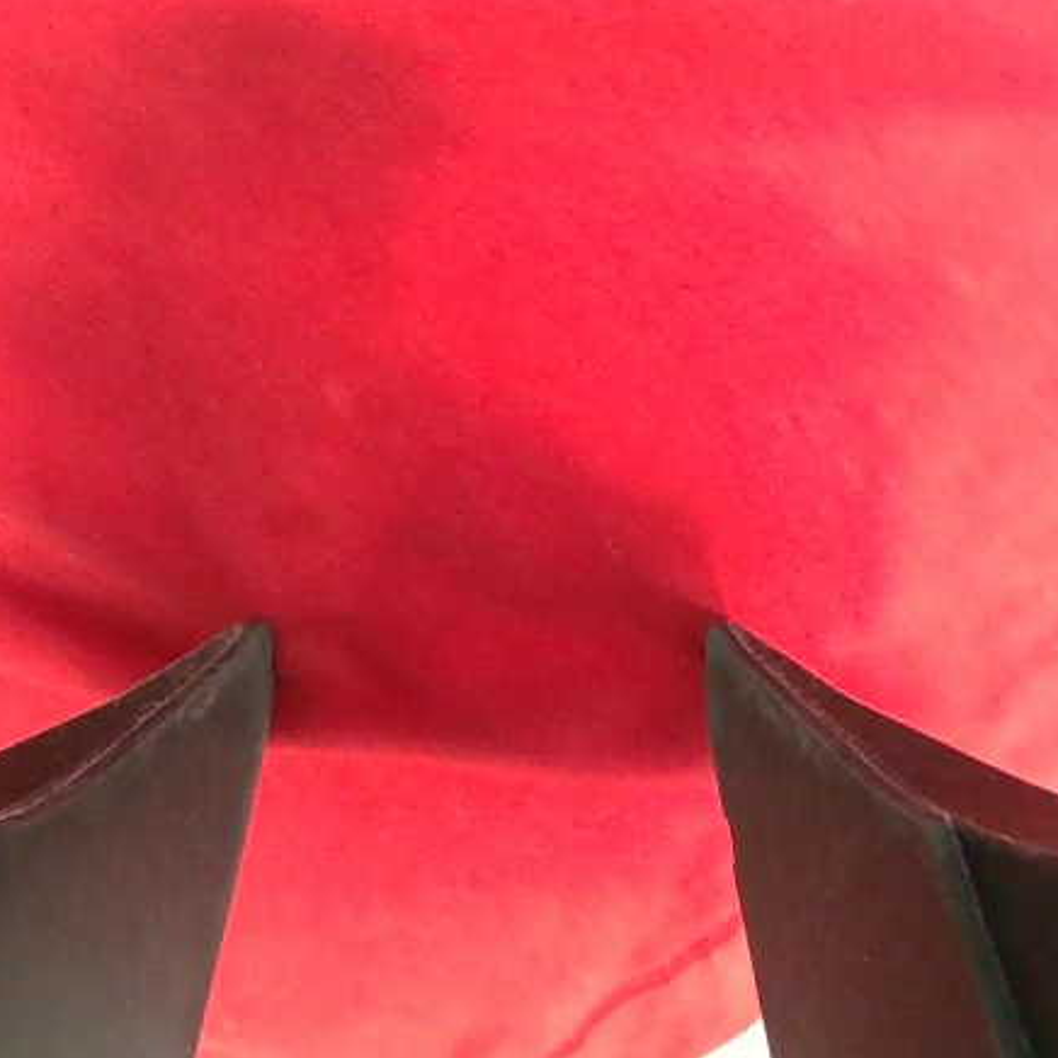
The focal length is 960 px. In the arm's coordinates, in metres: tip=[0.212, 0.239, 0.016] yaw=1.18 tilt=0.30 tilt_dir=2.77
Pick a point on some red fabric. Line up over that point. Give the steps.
Red fabric: pixel (481, 309)
Going straight down, the gripper lands at: (487, 642)
Offset right in the picture ≈ 0.000 m
Offset up in the picture ≈ 0.055 m
Picture right, in the arm's axes = (cos(yaw), sin(yaw)) = (cos(1.18), sin(1.18)) = (0.381, 0.925)
Picture up, in the arm's axes = (-sin(yaw), cos(yaw)) = (-0.925, 0.381)
Move = offset right * picture right + offset up * picture up = 0.000 * (0.381, 0.925) + 0.055 * (-0.925, 0.381) = (-0.051, 0.021) m
Target = tip + move = (0.212, 0.239) + (-0.051, 0.021) = (0.161, 0.260) m
Distance to move = sqrt((-0.051)^2 + 0.021^2) = 0.055 m
Lined up before moving (within 0.02 m)? 0.055 >= 0.02, so no
